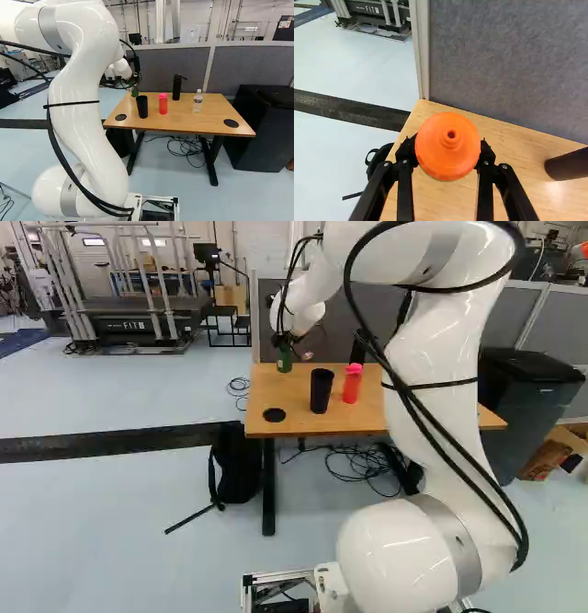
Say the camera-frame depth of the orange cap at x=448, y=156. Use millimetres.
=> ~102 mm
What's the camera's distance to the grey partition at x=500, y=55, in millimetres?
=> ~300 mm
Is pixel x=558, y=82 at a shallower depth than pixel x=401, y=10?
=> yes
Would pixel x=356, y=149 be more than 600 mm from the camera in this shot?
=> yes
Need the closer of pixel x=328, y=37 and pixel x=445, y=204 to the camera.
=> pixel x=445, y=204
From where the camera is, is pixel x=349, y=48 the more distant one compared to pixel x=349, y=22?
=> no
